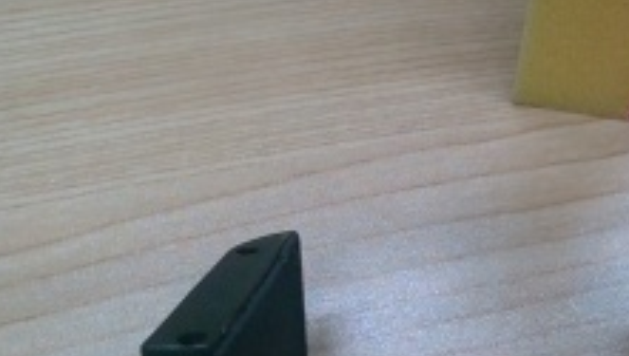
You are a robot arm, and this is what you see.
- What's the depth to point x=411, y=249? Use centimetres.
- 11.6 cm.
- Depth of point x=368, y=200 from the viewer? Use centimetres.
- 12.4 cm.
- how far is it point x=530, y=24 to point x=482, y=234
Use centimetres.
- 4.2 cm.
